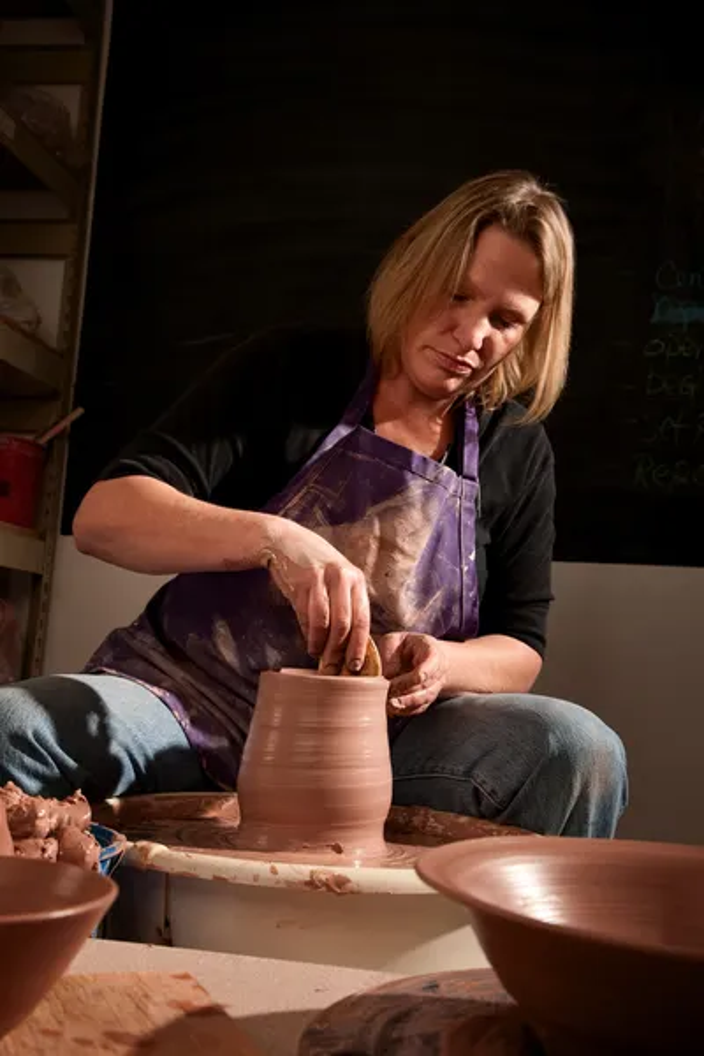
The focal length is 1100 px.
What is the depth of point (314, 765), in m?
1.233
